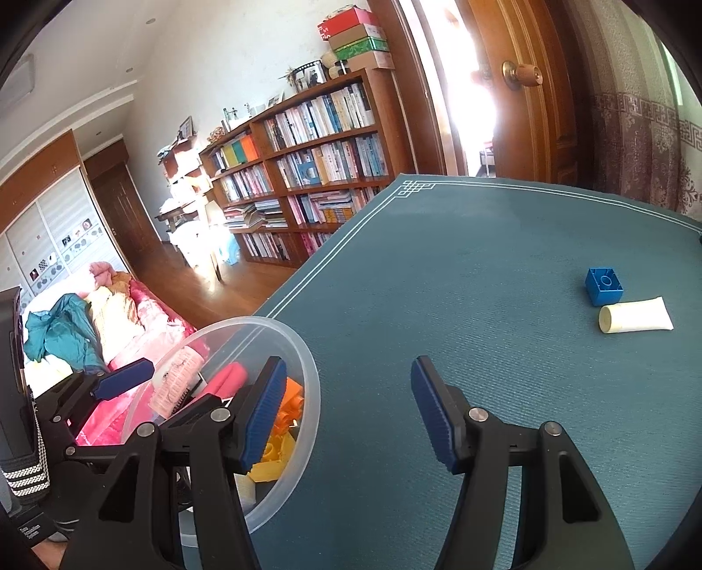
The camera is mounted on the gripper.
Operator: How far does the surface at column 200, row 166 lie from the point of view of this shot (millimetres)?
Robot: Looks like 2146 millimetres.
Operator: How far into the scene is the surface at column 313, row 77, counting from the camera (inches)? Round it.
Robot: Maybe 40 inches.
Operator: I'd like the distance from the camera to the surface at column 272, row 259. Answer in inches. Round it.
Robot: 83 inches, roughly.
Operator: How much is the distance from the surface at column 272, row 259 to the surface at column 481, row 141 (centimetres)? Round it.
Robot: They're about 246 centimetres apart.
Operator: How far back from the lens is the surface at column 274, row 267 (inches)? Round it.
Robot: That's 80 inches.
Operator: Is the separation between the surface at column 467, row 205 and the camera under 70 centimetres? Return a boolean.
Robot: true
